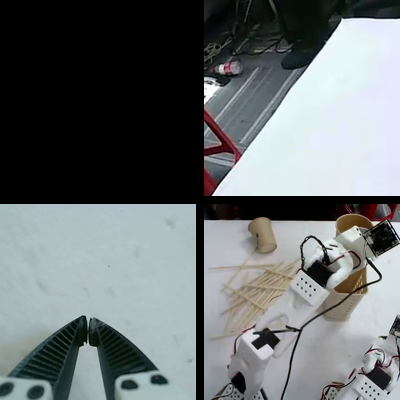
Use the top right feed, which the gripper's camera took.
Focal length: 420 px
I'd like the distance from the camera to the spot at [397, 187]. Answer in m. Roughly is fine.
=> 0.35 metres
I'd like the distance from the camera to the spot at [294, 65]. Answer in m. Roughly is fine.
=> 1.85 metres
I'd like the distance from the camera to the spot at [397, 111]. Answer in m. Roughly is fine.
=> 0.41 metres
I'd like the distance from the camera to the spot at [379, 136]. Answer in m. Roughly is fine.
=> 0.40 metres
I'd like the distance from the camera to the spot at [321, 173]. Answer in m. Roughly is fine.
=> 0.38 metres
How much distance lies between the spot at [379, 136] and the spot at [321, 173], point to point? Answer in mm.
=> 61 millimetres
